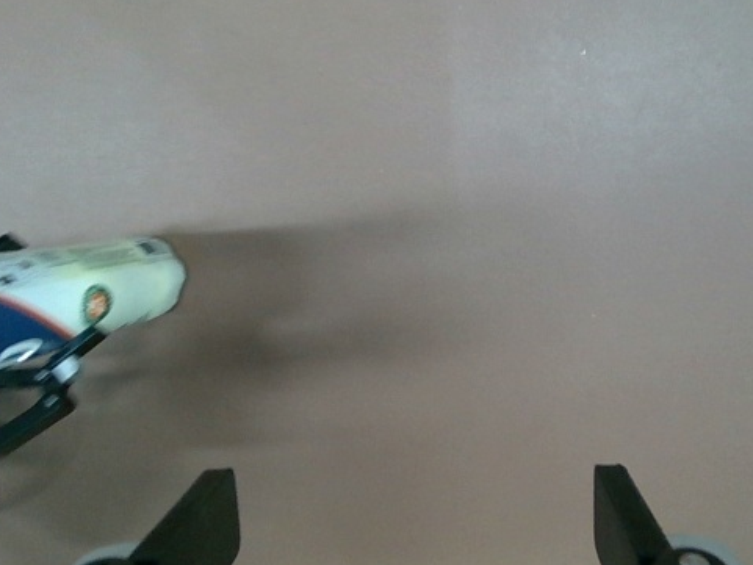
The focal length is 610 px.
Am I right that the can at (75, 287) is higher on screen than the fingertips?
yes
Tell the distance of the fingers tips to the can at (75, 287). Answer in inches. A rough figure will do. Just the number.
14
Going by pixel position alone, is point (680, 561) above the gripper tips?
no
